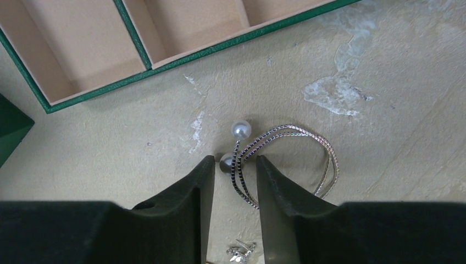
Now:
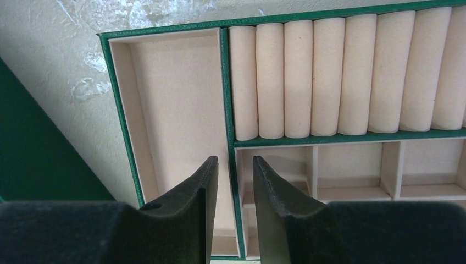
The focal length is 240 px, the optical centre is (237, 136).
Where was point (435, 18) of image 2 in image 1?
out of view
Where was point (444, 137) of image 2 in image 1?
out of view
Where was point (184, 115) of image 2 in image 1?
out of view
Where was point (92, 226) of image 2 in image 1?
on the gripper
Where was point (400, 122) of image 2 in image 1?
out of view
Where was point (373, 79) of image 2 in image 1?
out of view
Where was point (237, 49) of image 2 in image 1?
out of view
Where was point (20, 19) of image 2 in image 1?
out of view
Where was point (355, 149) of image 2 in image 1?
out of view
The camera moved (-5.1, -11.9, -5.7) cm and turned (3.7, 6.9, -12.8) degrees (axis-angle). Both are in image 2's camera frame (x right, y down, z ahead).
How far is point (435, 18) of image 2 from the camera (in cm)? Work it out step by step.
Same point in image 1: out of view, so can't triangulate
Depth by eye ≈ 11.5 cm
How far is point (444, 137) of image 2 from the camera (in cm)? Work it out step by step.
Same point in image 1: out of view, so can't triangulate
Depth by eye ≈ 13.1 cm
